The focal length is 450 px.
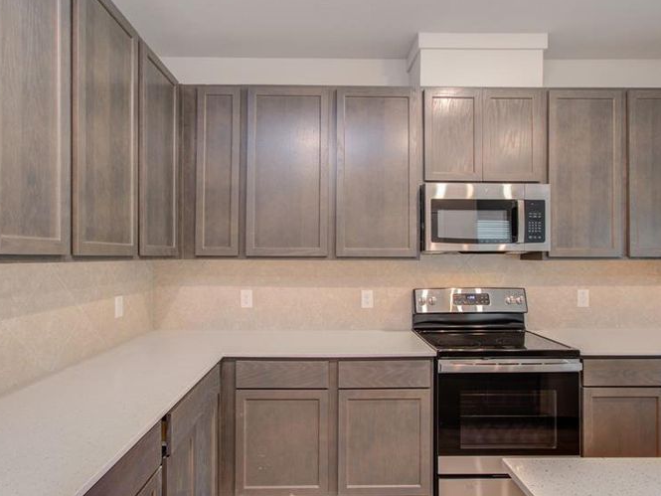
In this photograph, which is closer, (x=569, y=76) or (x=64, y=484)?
(x=64, y=484)

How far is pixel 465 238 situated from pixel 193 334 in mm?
1726

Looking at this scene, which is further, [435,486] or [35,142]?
[435,486]

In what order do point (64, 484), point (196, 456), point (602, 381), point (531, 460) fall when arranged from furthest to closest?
point (602, 381), point (196, 456), point (531, 460), point (64, 484)

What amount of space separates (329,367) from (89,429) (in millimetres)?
1242

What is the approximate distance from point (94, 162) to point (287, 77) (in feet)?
5.42

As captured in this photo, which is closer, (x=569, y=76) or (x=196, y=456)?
(x=196, y=456)

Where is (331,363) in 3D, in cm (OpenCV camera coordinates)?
(1, 60, 230)

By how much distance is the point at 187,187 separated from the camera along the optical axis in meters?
2.57

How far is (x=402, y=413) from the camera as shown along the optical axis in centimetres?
228

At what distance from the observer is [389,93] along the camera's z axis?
101 inches

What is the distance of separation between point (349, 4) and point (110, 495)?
227 centimetres

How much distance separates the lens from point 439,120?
2.55 m

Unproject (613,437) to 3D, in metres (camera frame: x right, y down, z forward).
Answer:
(1.44, 0.97, 2.25)

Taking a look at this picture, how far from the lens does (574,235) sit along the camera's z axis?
2571 mm

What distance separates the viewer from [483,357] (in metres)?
2.25

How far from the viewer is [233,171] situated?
2573 mm

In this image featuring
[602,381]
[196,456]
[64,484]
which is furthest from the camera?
[602,381]

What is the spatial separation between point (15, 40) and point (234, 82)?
1811 millimetres

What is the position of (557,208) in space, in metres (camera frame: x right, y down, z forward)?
(1.31, -0.23, 2.57)

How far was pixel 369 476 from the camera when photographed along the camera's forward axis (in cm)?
228

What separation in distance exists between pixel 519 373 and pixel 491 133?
1325 mm

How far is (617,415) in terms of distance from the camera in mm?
2259
